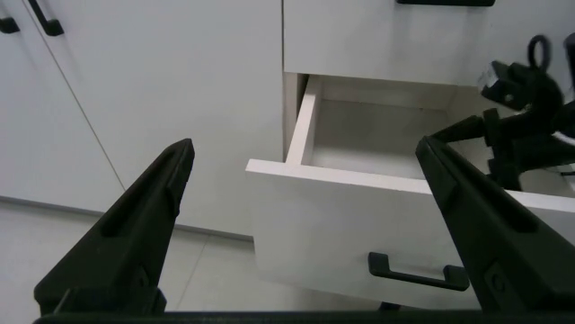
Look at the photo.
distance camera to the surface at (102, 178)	66.9 cm
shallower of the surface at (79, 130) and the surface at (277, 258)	The surface at (277, 258)
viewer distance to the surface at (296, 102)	46.1 cm
